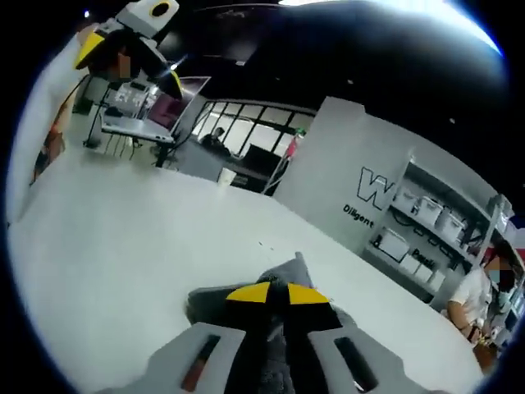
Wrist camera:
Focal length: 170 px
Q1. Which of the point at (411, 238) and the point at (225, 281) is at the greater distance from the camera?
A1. point at (411, 238)

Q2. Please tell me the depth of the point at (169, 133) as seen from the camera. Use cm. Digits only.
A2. 46.1

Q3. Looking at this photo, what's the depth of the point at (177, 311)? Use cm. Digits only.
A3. 15.4

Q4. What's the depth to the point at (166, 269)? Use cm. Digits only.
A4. 20.5

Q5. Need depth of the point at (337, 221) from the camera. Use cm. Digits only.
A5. 251.4

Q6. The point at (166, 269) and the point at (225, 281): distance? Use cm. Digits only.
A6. 9.5

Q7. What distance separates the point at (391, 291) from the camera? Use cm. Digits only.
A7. 52.6

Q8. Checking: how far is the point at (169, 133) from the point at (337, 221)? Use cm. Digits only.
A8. 250.0

